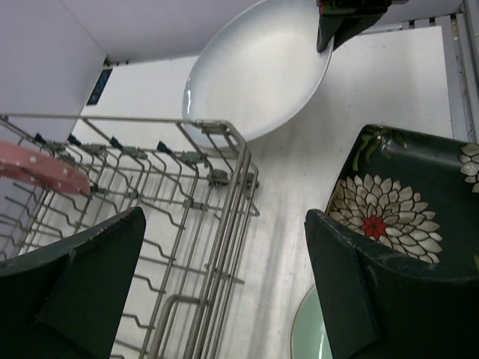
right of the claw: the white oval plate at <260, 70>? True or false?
true
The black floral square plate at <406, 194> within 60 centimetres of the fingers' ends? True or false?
true
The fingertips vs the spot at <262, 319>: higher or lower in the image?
higher
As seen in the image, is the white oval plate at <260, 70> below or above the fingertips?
above
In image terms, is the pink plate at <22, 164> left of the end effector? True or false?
true
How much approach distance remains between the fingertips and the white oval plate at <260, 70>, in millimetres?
316 millimetres
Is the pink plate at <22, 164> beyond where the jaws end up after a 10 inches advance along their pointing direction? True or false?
false
